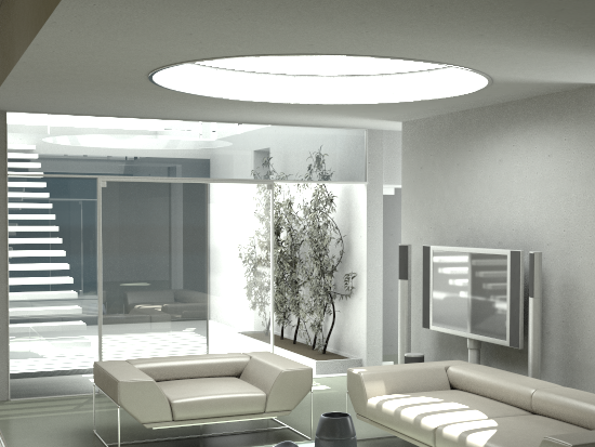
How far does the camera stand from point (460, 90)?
7.51 m

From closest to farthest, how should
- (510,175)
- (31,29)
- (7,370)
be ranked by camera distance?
(31,29), (510,175), (7,370)

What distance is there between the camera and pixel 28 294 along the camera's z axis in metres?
9.28

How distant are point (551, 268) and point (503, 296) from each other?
0.46 meters

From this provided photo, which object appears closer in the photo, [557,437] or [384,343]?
[557,437]

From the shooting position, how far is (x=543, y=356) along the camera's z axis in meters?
7.48

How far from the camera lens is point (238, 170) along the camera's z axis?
395 inches

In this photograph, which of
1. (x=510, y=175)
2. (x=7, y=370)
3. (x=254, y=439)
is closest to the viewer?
(x=254, y=439)

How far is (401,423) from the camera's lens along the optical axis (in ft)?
21.0

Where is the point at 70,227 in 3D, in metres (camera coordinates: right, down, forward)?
(-2.16, 0.05, 9.42)

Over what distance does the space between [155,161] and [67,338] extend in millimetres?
1914

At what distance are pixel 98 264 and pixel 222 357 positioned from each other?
7.03 feet

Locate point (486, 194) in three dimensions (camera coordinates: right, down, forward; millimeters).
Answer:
(1648, -256, 8287)

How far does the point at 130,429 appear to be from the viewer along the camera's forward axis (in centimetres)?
788

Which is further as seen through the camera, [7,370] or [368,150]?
[368,150]

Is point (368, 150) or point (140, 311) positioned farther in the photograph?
point (368, 150)

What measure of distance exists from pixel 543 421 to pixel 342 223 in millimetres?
5453

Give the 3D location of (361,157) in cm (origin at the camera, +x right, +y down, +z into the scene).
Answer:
(71, -72, 1053)

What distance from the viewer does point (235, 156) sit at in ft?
32.8

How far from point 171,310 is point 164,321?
0.13 m

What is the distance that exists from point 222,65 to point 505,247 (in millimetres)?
2790

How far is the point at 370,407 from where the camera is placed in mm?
6873

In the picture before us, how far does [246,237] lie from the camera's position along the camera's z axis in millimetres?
10008
